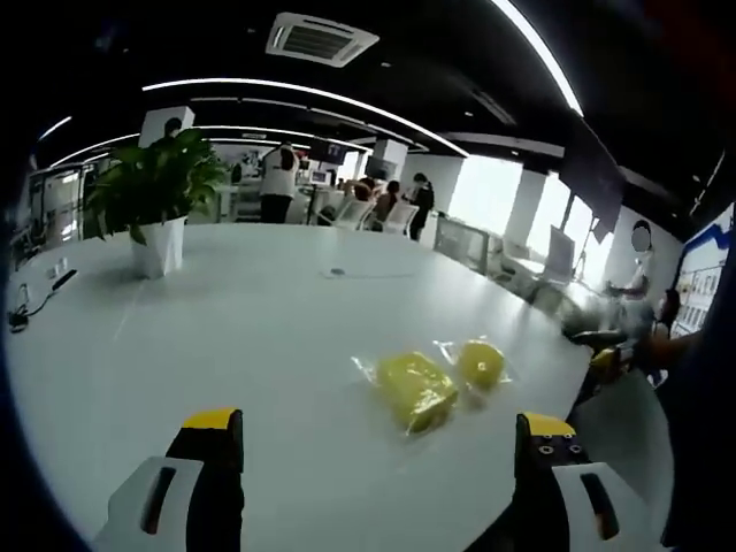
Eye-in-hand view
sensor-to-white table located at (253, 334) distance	13 inches.
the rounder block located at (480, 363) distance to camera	14 inches.
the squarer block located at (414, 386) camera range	11 inches.
